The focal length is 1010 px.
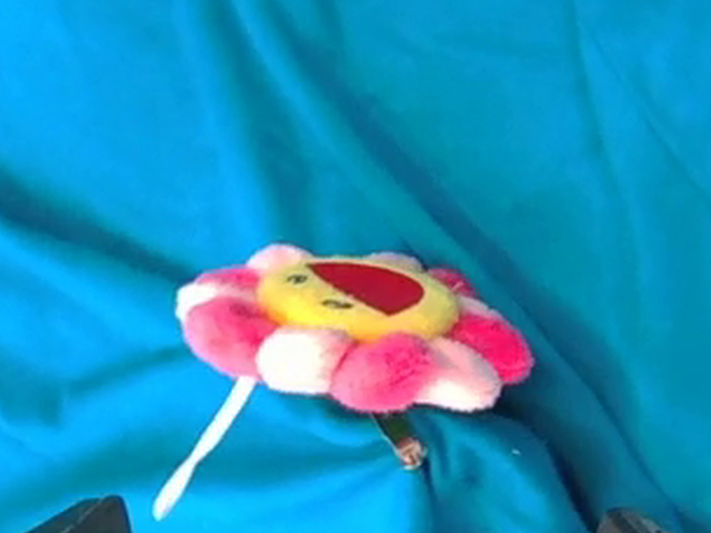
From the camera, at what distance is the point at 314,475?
26.2 cm

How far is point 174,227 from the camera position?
0.273 meters

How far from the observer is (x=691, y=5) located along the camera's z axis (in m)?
0.192

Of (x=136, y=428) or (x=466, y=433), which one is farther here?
(x=136, y=428)

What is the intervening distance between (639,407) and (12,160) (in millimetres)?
190

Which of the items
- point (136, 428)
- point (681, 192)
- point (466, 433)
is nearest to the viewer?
point (681, 192)

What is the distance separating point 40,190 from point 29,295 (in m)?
0.032

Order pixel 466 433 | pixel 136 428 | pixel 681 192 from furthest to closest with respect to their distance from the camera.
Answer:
pixel 136 428, pixel 466 433, pixel 681 192

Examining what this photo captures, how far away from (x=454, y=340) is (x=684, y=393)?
52 millimetres

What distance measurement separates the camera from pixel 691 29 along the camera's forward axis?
0.194m

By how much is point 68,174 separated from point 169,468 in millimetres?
87

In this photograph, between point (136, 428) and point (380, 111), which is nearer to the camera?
point (380, 111)

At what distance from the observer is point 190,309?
8.33 inches

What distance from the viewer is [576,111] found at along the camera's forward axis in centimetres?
21.4

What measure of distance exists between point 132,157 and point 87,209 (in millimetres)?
23

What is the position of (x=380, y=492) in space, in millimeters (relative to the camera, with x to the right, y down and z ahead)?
(6, 57, 253)

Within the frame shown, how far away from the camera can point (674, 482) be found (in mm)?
214

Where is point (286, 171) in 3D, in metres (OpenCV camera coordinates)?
(-0.017, -0.023, 0.254)

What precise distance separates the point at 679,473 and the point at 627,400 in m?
0.019

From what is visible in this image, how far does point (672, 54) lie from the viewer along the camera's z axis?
7.75 inches

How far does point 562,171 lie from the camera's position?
0.218 meters

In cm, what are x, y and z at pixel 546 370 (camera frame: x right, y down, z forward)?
(4.3, 2.4, 22.5)

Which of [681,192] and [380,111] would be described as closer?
[681,192]
